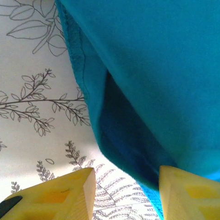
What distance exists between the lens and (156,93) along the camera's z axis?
0.10m

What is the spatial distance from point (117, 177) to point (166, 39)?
3.38 inches

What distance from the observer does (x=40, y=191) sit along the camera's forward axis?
0.231ft

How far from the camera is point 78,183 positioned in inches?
2.92

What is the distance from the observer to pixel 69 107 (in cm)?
9.7

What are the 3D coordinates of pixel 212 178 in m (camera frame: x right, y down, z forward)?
(0.064, 0.043, 0.106)

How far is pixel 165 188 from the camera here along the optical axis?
0.08 metres

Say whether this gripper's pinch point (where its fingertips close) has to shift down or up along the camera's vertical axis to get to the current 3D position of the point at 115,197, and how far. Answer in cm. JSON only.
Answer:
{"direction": "down", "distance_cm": 2.3}

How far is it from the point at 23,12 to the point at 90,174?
0.08 metres

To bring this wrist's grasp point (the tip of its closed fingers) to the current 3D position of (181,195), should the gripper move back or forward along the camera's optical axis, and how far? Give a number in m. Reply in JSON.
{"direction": "back", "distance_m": 0.033}

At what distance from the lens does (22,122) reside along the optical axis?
95 mm

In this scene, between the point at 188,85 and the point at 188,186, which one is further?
the point at 188,85

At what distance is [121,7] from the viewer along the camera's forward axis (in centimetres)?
8.4

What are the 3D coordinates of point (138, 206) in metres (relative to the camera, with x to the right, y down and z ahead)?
(0.020, 0.067, 0.123)

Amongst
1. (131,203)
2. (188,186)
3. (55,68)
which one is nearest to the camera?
(188,186)

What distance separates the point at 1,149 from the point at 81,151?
0.04m

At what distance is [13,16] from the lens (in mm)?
83

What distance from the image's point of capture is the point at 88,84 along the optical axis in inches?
3.70

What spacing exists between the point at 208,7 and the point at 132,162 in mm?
92

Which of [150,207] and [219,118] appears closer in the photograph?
[219,118]

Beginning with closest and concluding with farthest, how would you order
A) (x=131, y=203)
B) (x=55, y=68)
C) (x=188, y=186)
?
(x=188, y=186) → (x=55, y=68) → (x=131, y=203)

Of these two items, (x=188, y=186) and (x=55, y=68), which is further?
(x=55, y=68)

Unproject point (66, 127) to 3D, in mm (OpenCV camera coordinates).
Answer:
(-24, 10, 100)

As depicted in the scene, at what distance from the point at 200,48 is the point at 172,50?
0.052 feet

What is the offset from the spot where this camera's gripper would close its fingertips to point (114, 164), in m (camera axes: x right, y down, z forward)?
(-0.006, -0.003, 0.010)

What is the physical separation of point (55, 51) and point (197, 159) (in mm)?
99

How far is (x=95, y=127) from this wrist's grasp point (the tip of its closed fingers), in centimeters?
3.1
